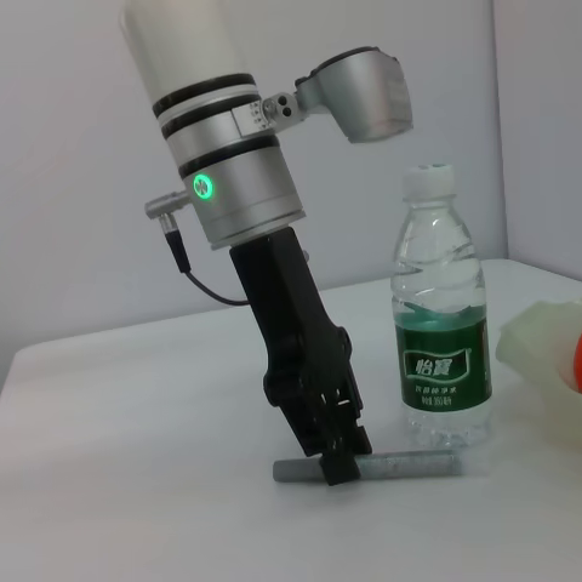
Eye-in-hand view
Find the true width of the bottle. Report lengths in centimeters. Just the number.
Answer:
5.7
How long is the bottle in reality in centimeters? Just the number.
Answer:
17.8
